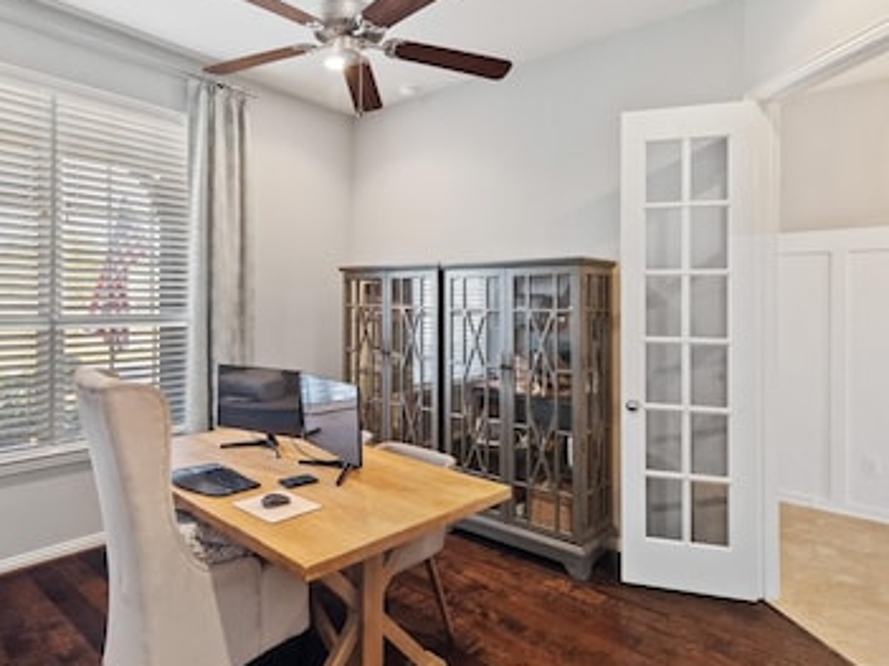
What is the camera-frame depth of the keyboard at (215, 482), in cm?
207.8
